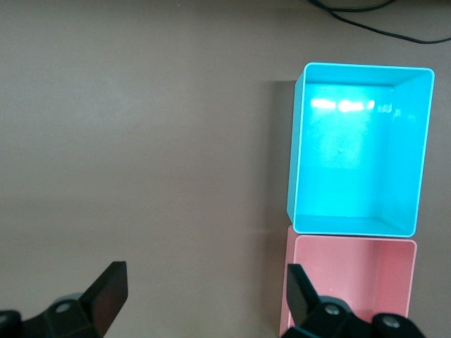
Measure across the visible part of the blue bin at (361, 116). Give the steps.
Actual span ≈ 32.3 cm
Opposite edges: (354, 234), (365, 65)
Apparent span = √((365 − 354)² + (234 − 65)²) = 169 px
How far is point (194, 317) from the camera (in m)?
0.650
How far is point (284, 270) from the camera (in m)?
0.639
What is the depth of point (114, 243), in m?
0.630
